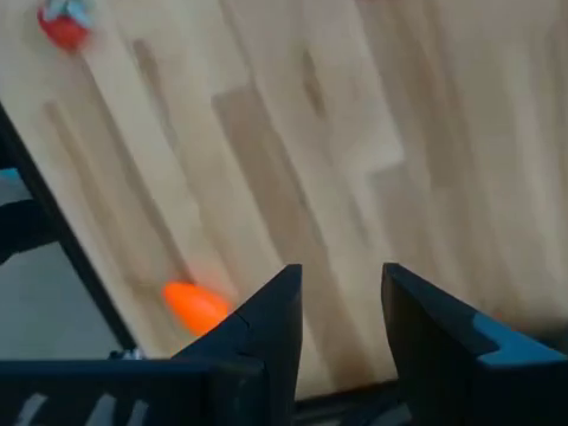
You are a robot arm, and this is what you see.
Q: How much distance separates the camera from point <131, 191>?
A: 0.365 meters
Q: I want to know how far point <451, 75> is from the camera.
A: 0.282 meters
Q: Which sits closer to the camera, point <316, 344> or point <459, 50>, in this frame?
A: Point <459, 50>
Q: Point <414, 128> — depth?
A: 0.298 meters
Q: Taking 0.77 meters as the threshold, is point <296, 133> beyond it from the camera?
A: No
